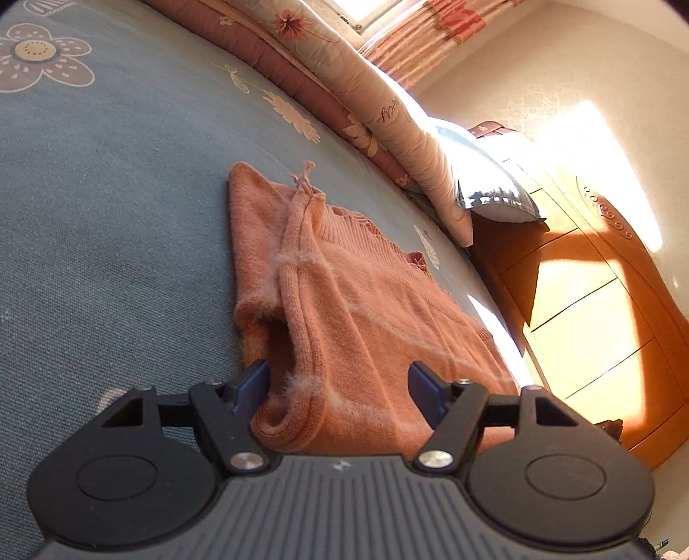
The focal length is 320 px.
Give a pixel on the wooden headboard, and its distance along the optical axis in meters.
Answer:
(603, 280), 0.833 meters

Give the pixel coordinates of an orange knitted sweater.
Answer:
(345,293)

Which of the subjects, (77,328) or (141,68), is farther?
(141,68)

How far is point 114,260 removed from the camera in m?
0.132

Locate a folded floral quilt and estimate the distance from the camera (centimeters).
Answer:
[345, 86], 65.2 centimeters

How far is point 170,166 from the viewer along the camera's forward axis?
0.204m

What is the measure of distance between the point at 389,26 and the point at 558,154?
54.27 inches

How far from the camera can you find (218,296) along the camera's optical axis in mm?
177

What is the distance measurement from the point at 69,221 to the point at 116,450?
0.131 meters

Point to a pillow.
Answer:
(487, 177)

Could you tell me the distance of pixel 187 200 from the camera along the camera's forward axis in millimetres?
200

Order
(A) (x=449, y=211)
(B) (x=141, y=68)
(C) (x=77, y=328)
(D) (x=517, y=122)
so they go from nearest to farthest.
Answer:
(C) (x=77, y=328)
(B) (x=141, y=68)
(A) (x=449, y=211)
(D) (x=517, y=122)

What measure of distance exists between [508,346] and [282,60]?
95.5 centimetres

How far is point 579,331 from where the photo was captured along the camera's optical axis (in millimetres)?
820

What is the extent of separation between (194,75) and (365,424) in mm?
452

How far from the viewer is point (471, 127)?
166.8cm

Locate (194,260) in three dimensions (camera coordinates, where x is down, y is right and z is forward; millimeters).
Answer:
(-18, -87, 177)

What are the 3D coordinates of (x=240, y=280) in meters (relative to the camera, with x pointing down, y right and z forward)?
(-0.006, -0.060, 0.186)

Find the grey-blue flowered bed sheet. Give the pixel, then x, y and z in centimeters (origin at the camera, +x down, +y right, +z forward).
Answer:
[108,194], at (-5.7, -13.7, 14.7)

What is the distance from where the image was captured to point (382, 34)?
1628 millimetres

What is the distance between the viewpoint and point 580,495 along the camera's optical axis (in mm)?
39

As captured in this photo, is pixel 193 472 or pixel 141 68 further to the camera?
pixel 141 68
